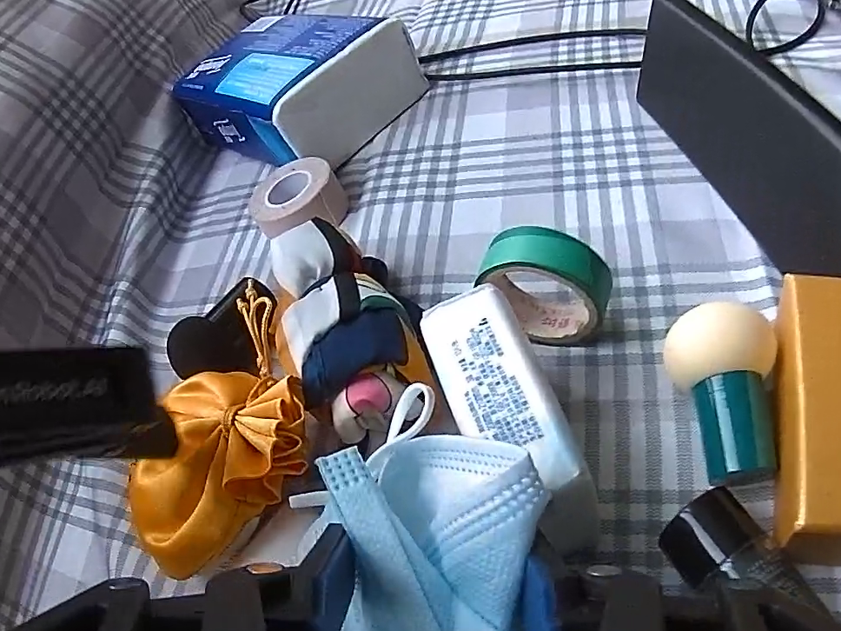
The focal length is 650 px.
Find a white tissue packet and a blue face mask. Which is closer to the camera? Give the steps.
White tissue packet: at (506, 388), depth ≈ 17.8 cm
Blue face mask: at (441, 519), depth ≈ 12.9 cm
Depths: 12.9 < 17.8
Closer to the camera: blue face mask
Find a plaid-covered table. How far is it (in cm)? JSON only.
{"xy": [602, 110], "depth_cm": 30.7}
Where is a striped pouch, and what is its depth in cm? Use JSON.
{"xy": [341, 310], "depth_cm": 22.3}
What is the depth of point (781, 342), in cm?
18.5
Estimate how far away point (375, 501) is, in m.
0.129
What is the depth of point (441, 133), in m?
0.338
